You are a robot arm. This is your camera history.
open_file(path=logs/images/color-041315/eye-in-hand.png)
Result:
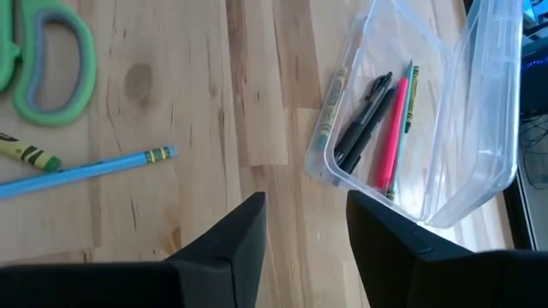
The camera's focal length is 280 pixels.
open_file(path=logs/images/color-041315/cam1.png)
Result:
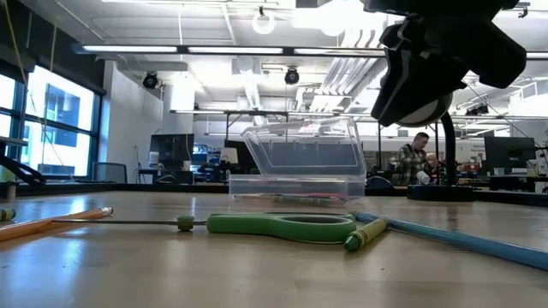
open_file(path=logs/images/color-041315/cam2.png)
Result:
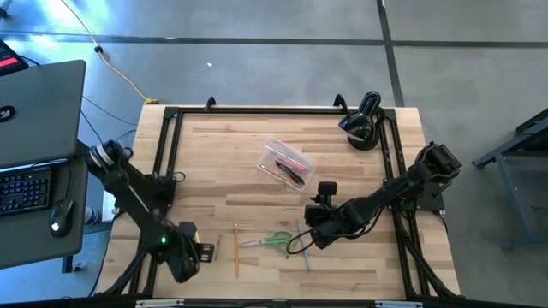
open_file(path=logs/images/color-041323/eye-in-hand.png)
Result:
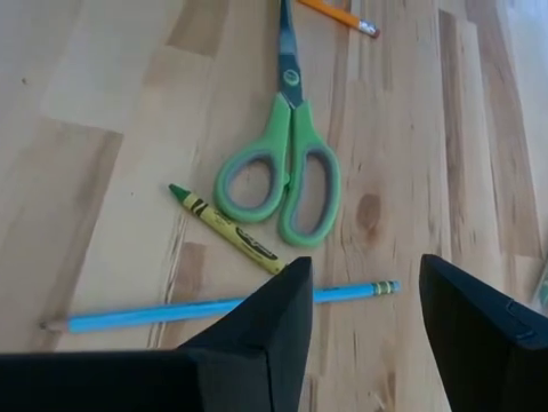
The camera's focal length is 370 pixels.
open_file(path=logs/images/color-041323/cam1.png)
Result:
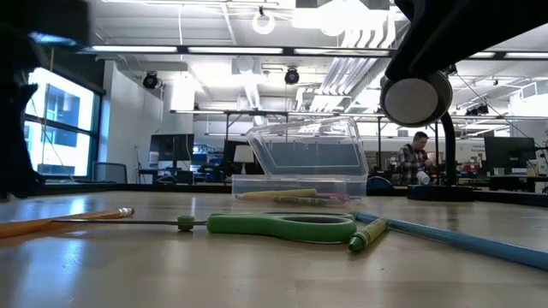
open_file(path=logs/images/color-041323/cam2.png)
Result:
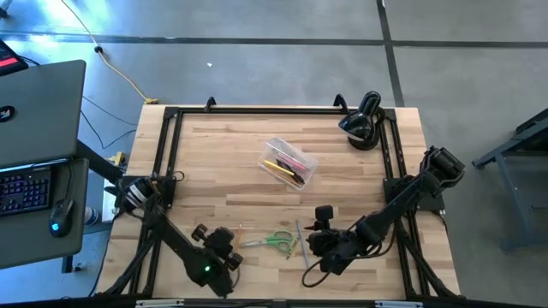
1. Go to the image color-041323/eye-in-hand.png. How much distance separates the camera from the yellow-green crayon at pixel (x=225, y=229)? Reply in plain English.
20.6 cm, roughly.
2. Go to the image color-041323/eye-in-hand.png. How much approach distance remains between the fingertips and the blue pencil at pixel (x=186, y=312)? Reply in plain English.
Around 6.1 cm forward.
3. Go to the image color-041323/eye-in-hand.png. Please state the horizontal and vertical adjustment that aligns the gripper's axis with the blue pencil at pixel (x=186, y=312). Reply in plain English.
Approximately 8.4 cm to the left and 6.1 cm down.
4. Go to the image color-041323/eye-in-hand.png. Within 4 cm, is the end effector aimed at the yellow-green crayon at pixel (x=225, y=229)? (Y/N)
N
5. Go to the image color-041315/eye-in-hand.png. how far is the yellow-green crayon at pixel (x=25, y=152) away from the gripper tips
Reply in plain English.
My estimate: 14.9 cm.
